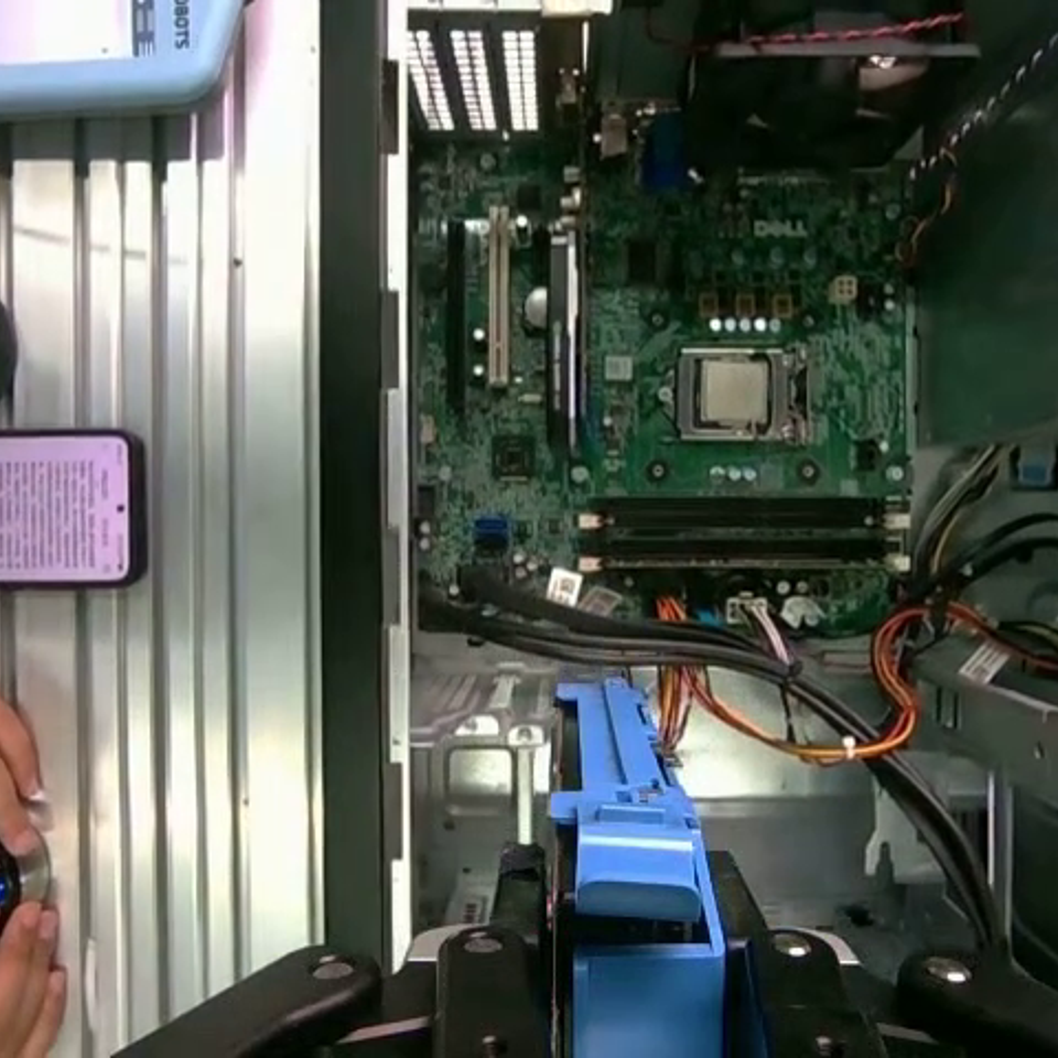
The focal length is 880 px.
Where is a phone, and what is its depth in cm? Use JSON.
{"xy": [7, 508], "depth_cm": 43.1}
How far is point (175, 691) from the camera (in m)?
0.445
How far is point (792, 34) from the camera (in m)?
0.289
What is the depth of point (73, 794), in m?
0.445
